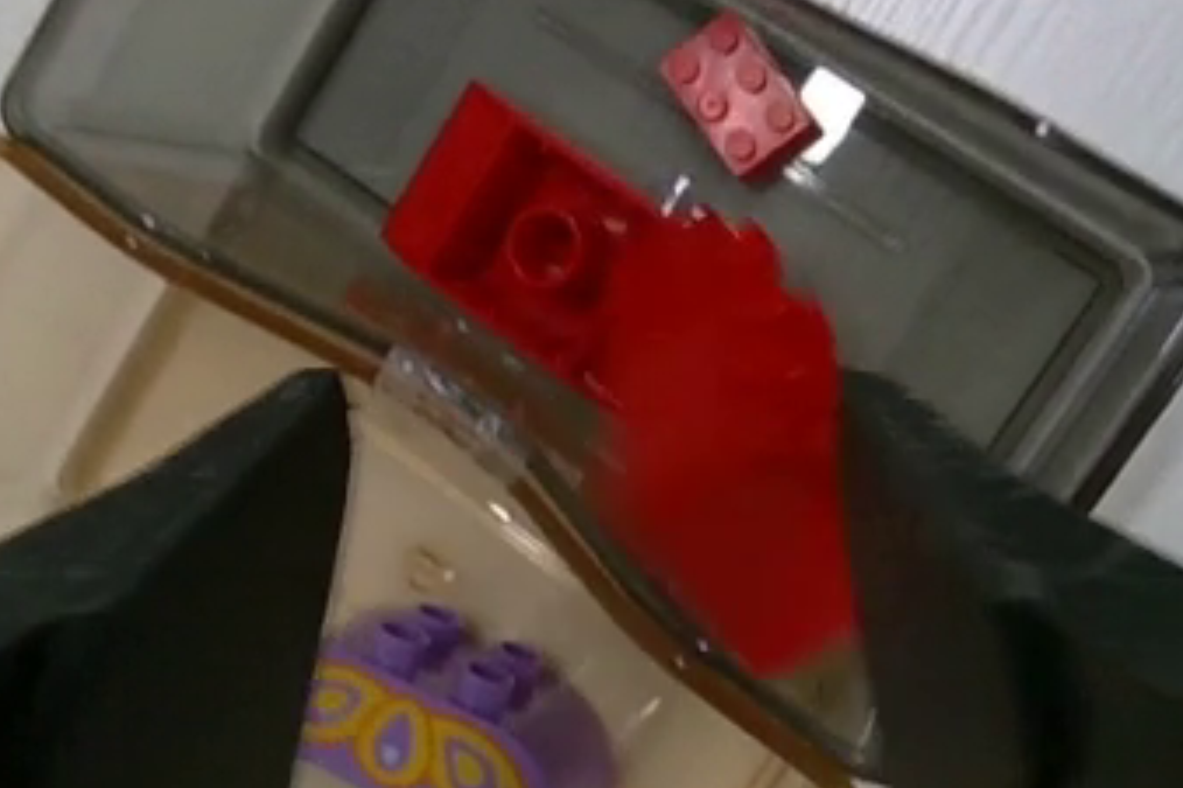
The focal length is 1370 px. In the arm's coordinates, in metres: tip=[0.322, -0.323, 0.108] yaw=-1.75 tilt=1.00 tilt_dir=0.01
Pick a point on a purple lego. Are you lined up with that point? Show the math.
Purple lego: pixel (460, 730)
Spot straight below the gripper: (703, 390)
Offset right in the picture ≈ -0.041 m
Offset up in the picture ≈ -0.053 m
Picture right, in the arm's axes = (cos(yaw), sin(yaw)) = (cos(-1.75), sin(-1.75)) = (-0.178, -0.984)
Picture up, in the arm's axes = (-sin(yaw), cos(yaw)) = (0.984, -0.178)
Move = offset right × picture right + offset up × picture up = -0.041 × (-0.178, -0.984) + (-0.053) × (0.984, -0.178) = (-0.045, 0.050) m
Goal = tip + move = (0.322, -0.323) + (-0.045, 0.050) = (0.277, -0.273) m
Length of the move = √((-0.045)² + 0.050²) = 0.067 m
Lined up (within 0.02 m)? 0.067 ≥ 0.02, so no
